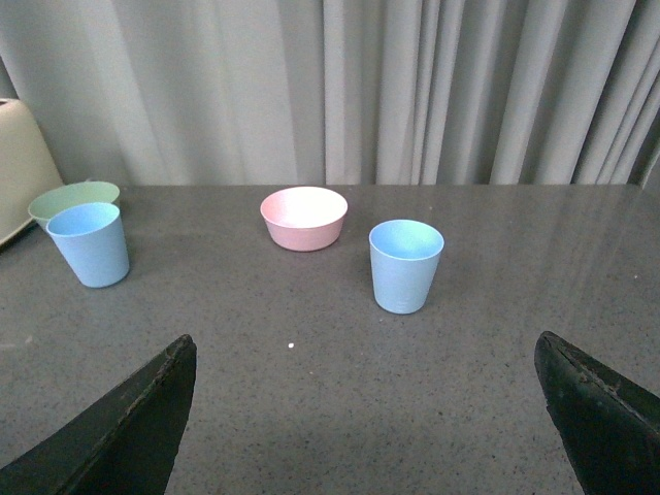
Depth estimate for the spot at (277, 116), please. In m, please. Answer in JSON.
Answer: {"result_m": 0.691}
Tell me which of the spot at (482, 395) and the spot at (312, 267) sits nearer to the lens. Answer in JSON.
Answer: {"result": "spot at (482, 395)"}
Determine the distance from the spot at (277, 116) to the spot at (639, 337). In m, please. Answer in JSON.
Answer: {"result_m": 0.586}
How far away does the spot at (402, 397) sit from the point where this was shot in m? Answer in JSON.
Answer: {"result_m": 0.364}
